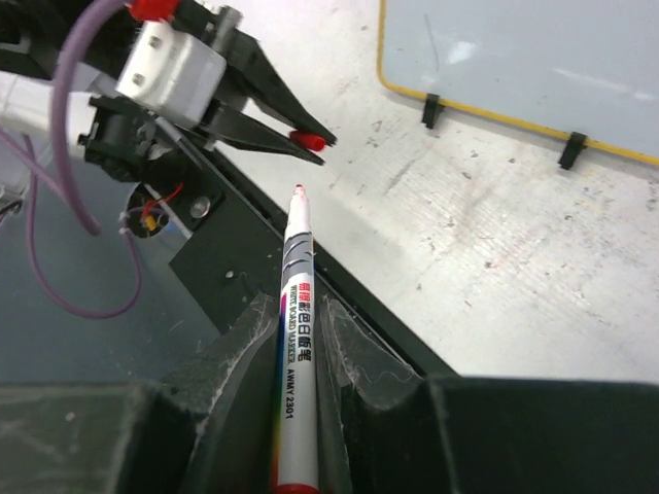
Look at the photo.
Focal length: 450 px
Of pixel (51, 381) and pixel (488, 130), the one farther from the camera is pixel (51, 381).
Pixel (141, 152) is at a depth of 50.6 centimetres.
The distance from the camera to pixel (635, 208) comes out to 40.5 centimetres.
Looking through the camera, pixel (516, 353) is about 41.3 centimetres away.
From the viewpoint of this photo, pixel (219, 316) is 54.0 centimetres away.
Pixel (101, 156) lies at roughly 48.9 centimetres from the camera.
